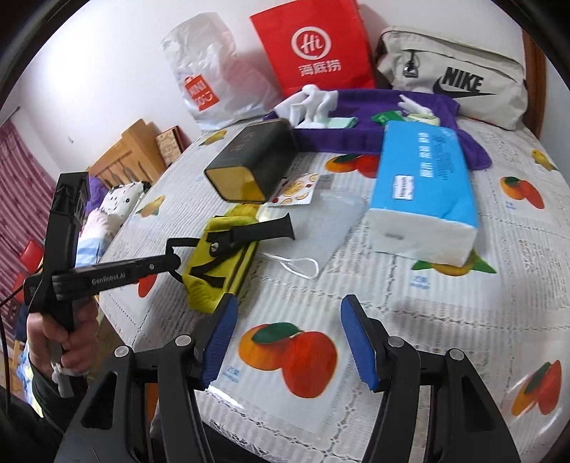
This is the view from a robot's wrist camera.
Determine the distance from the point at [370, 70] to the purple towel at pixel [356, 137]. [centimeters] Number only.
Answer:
26.1
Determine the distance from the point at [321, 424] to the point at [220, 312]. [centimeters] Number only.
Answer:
11.3
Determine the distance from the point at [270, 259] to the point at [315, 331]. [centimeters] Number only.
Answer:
8.5
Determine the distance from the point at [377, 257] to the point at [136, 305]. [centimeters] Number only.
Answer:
30.3
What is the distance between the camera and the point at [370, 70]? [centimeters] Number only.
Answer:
34.3
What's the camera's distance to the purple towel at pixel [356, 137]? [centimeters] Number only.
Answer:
26.1
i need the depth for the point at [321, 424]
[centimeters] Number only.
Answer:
11.5
